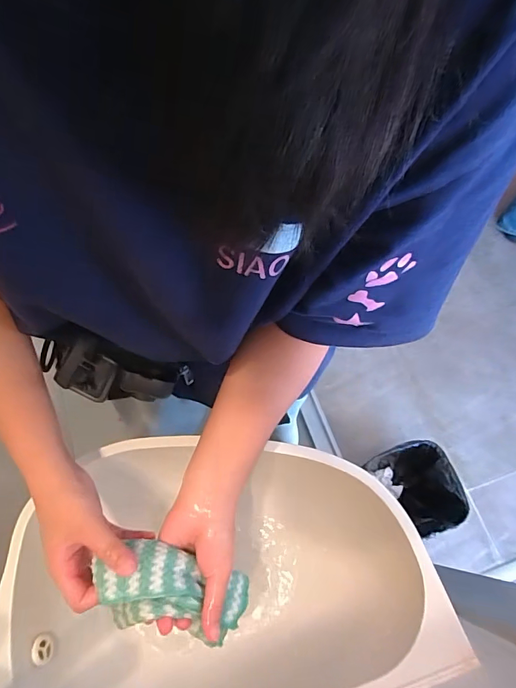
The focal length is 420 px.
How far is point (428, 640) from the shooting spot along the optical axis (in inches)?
13.99

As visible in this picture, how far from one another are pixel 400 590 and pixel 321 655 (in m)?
0.117

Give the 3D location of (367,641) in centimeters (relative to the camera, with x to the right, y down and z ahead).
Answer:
(10.9, 29.7, 40.0)

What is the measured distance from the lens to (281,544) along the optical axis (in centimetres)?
51.9

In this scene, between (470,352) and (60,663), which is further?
(470,352)

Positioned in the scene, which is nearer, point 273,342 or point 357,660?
point 273,342

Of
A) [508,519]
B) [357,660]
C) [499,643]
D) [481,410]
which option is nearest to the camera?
[499,643]

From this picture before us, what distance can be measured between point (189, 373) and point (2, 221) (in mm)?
273

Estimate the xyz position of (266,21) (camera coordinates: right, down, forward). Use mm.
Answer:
(3, -126, 177)

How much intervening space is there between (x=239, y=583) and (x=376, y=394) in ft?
3.656

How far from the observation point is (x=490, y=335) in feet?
4.832

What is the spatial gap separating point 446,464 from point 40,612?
0.927 metres

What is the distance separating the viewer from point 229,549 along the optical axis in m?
0.355

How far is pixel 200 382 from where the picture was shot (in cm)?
48.1

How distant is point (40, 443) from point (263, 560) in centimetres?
31.4

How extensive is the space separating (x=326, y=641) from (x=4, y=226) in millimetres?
476

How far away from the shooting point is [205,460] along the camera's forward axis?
0.366 metres

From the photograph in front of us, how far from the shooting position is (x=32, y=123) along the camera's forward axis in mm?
188

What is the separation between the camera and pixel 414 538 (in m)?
0.391

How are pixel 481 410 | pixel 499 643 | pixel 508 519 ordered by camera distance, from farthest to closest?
1. pixel 481 410
2. pixel 508 519
3. pixel 499 643

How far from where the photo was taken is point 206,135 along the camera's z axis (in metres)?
0.197

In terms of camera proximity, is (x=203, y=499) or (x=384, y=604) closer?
(x=203, y=499)

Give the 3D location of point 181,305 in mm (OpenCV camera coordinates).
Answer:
(-51, -24, 281)
